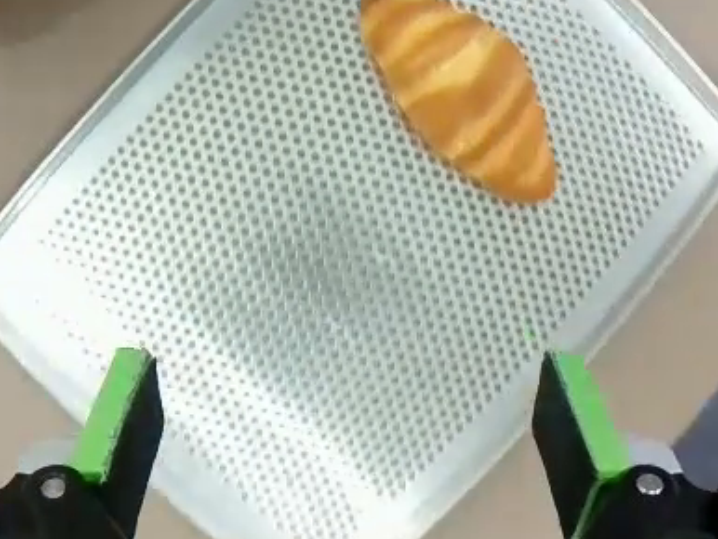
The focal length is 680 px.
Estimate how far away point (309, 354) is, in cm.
37.4
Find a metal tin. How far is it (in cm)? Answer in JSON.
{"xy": [348, 311], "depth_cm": 37.5}
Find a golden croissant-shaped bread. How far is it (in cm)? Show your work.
Pixel: (454, 73)
Edges: (411, 126), (519, 54)
Apparent span = √((519 − 411)² + (126 − 54)²) = 130 px
Real span ≈ 6.8 cm
Distance = focal length × real span / apparent span = 680 × 6.8 / 130 = 35.6 cm
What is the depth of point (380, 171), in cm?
37.8
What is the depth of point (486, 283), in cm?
37.9
